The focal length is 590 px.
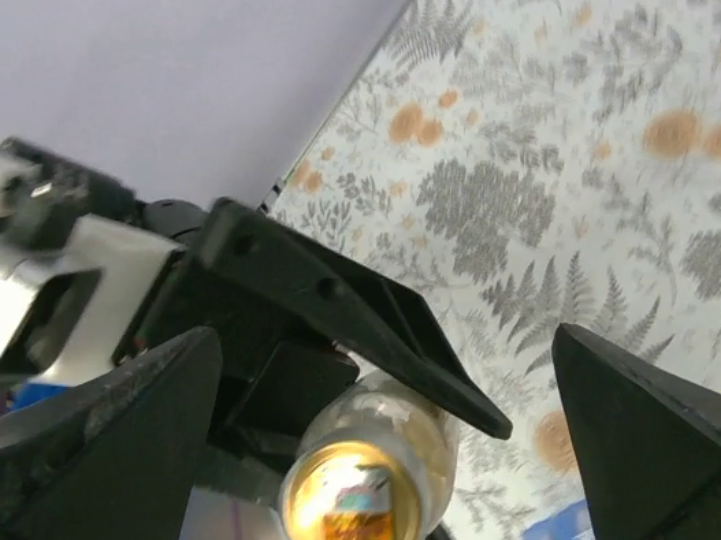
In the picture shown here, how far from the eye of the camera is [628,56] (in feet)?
1.54

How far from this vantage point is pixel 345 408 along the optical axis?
0.597 feet

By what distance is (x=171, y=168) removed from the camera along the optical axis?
76.6 cm

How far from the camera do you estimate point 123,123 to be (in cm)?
70.8

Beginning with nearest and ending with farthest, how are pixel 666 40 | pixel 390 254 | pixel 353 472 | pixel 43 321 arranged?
pixel 353 472 → pixel 43 321 → pixel 666 40 → pixel 390 254

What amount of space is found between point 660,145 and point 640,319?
13.3 cm

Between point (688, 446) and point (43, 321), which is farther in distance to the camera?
point (43, 321)

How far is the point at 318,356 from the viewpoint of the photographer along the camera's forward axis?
0.25 meters

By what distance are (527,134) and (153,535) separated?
1.558 feet

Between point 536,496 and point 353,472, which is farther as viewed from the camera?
point 536,496

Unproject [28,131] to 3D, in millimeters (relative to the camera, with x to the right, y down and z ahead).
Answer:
(-367, -153, 667)

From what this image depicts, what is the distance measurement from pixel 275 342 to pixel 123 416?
13.4cm

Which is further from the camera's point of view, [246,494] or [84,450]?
[246,494]

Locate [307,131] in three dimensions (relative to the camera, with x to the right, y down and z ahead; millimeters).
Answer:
(-67, -177, 762)

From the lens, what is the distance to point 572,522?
1.235 ft

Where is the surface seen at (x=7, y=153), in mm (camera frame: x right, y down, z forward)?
(-139, -46, 238)

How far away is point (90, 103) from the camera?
68.0 cm

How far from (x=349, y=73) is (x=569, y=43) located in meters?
0.30

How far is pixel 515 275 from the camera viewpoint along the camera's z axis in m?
0.48

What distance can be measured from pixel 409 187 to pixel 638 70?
23.3 cm

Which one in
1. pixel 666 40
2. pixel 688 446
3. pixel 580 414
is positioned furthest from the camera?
pixel 666 40

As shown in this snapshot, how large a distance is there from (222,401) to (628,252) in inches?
12.46

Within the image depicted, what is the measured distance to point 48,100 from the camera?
659mm
